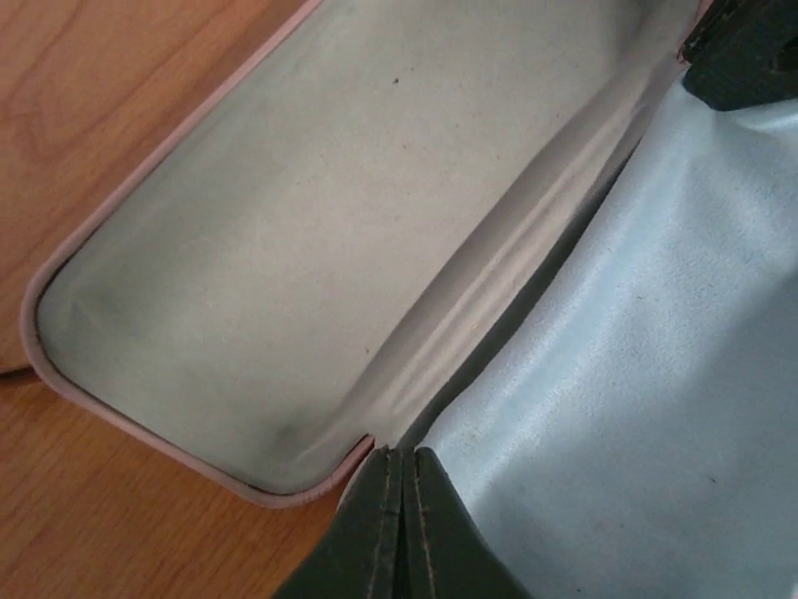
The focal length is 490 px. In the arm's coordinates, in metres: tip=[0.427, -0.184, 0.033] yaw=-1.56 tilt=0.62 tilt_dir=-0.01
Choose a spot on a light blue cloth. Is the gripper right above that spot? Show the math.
Light blue cloth: at (619, 454)
Going straight down, the gripper lands at: (401, 479)
Offset right in the image ~ 0.050 m
Offset up in the image ~ 0.002 m
Image right, in the arm's axes = (cos(yaw), sin(yaw)) = (cos(-1.56), sin(-1.56)) = (0.011, -1.000)
Image up, in the arm's axes = (-sin(yaw), cos(yaw)) = (1.000, 0.011)
Move = offset right * image right + offset up * image up = 0.050 * (0.011, -1.000) + 0.002 * (1.000, 0.011) = (0.003, -0.050) m
Goal = tip + move = (0.427, -0.184) + (0.003, -0.050) = (0.430, -0.234) m
Distance to move = sqrt(0.003**2 + (-0.050)**2) = 0.050 m
Lined up (within 0.02 m)? 0.050 >= 0.02, so no
